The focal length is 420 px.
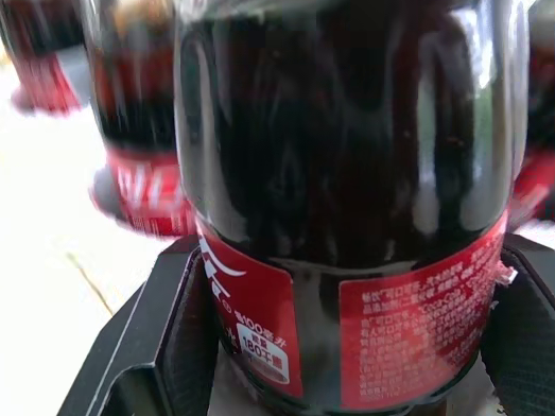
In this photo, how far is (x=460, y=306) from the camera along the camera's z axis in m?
0.060

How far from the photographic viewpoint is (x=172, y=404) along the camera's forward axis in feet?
0.197

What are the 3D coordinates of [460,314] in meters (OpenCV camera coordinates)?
(0.027, 0.016, 0.061)

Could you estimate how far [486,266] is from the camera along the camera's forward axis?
61 millimetres

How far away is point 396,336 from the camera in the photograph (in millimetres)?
59

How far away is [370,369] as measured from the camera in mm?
61

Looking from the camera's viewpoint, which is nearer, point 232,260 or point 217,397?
point 232,260

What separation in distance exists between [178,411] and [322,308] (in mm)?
28

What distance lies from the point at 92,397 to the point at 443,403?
0.057 meters

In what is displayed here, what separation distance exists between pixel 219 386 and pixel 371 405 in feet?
0.104

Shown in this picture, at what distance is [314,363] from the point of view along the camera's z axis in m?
0.062

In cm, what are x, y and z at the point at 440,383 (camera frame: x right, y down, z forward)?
(2.6, 2.8, 6.6)

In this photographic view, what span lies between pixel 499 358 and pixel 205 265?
5.5cm

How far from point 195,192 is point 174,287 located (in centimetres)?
1.7

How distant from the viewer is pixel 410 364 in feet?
0.203

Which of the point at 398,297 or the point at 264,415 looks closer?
the point at 398,297

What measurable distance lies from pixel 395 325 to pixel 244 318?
0.022m

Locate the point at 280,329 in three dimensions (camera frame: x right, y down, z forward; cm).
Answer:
(0.1, 1.8, 6.0)

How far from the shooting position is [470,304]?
0.062m

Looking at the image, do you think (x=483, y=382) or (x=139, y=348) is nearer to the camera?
(x=139, y=348)

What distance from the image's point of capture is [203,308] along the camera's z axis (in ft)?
0.239
